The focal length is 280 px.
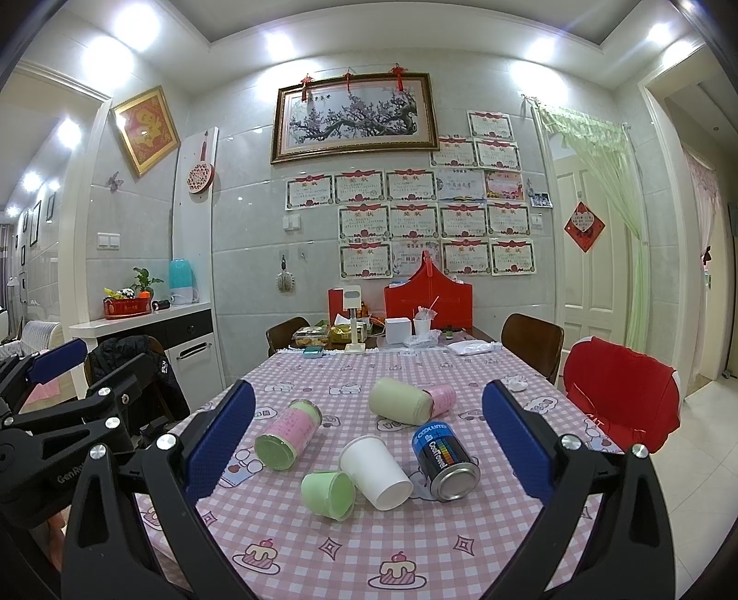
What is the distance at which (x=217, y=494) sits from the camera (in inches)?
11.27

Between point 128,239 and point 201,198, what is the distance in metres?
0.556

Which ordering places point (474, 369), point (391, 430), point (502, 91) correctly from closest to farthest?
1. point (391, 430)
2. point (474, 369)
3. point (502, 91)

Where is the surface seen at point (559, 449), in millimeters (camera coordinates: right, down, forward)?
(57, 43, 61)

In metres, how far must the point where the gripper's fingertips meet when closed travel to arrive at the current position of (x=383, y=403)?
0.400

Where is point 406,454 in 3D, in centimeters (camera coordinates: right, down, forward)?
(6.3, 24.1, 40.3)

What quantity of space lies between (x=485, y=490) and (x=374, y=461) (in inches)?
6.16

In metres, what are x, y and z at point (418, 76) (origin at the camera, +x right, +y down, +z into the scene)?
(0.323, -1.397, 1.335)

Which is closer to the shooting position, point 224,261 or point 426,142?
point 426,142

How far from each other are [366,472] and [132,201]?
5.945 feet

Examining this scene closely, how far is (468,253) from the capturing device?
56.91 inches

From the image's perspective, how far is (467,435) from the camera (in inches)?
17.19

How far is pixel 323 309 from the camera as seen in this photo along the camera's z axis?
1.553 m

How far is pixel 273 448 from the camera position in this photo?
1.168 feet

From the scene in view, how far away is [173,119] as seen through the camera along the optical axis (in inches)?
54.28

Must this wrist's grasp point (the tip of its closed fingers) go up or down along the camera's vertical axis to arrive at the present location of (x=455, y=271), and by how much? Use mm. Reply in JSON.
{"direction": "up", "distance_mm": 201}

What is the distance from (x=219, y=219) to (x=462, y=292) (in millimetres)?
1470

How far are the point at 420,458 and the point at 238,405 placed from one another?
1.044 feet

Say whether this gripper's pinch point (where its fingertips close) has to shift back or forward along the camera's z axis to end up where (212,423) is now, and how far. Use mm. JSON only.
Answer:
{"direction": "back", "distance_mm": 51}

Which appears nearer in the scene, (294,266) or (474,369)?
(474,369)

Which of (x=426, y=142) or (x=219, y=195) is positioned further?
(x=219, y=195)

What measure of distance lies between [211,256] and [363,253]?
3.146 ft

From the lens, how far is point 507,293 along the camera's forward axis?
56.82 inches

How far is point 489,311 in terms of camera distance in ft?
4.799

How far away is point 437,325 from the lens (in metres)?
1.277

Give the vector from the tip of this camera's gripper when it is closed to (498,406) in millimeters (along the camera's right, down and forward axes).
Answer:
(49, 3, -34)

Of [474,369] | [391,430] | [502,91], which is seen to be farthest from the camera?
[502,91]
